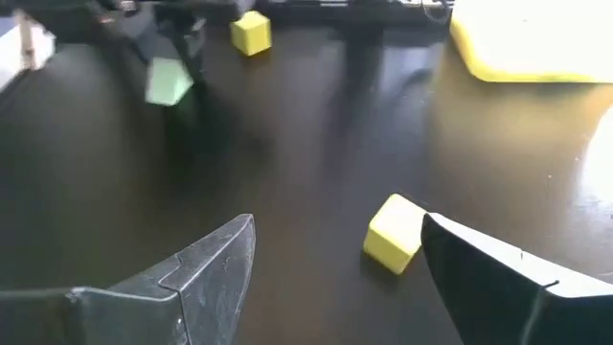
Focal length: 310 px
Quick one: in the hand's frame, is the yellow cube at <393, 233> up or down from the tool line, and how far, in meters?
0.037 meters down
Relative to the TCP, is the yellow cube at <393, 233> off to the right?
yes
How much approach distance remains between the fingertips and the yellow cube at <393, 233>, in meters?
0.056 meters
